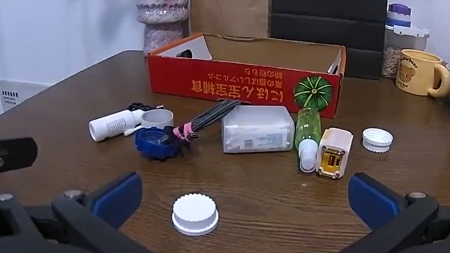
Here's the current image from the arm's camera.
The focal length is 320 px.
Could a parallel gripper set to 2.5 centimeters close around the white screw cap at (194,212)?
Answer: No.
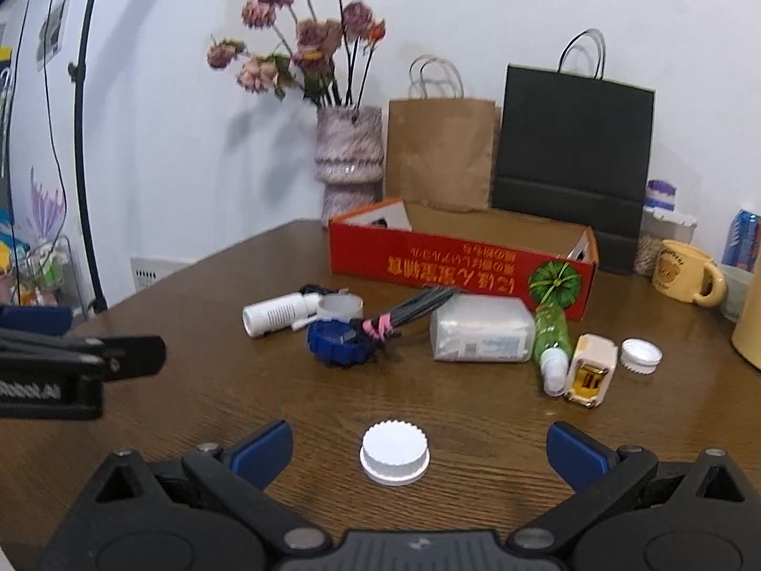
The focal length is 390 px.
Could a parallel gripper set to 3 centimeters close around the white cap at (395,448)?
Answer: No.
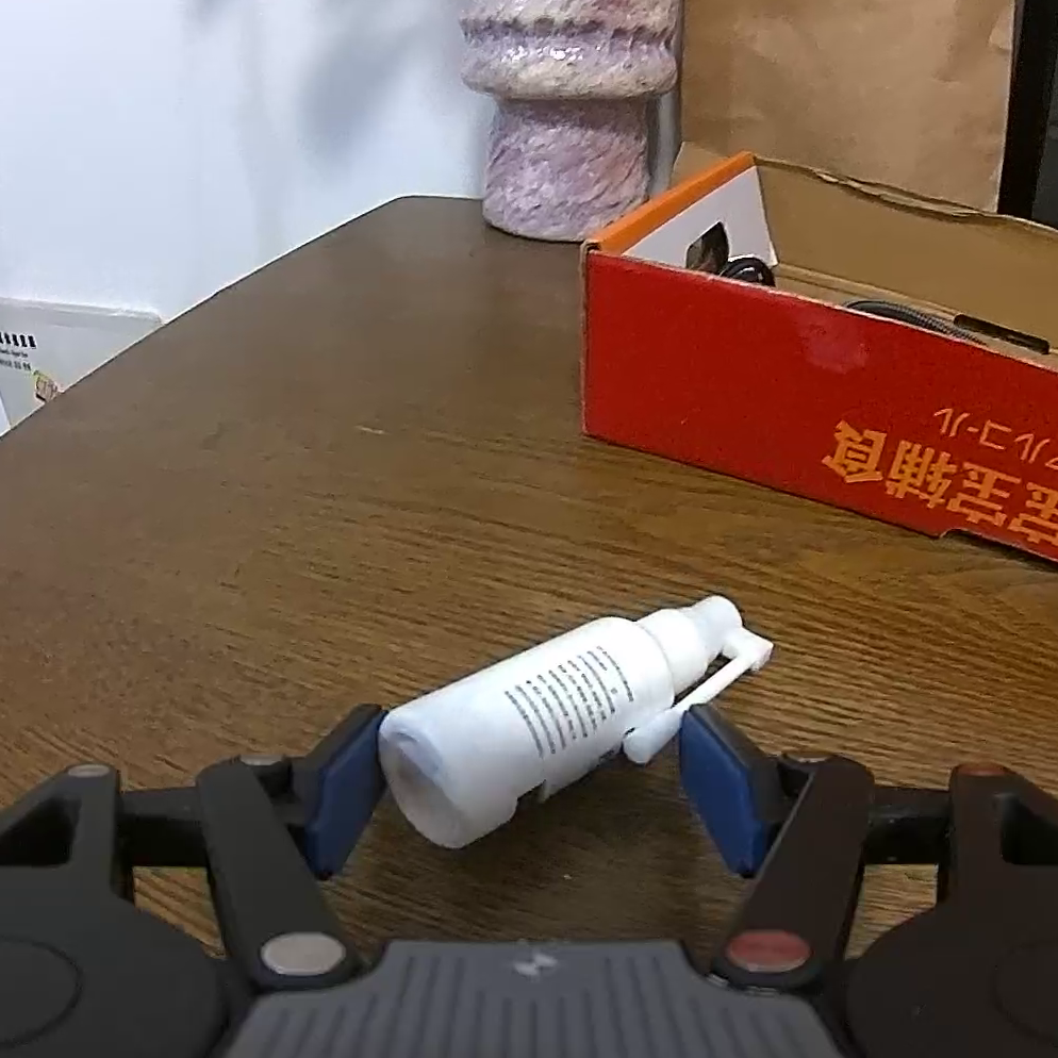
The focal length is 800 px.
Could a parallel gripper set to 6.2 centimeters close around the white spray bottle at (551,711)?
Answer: Yes.
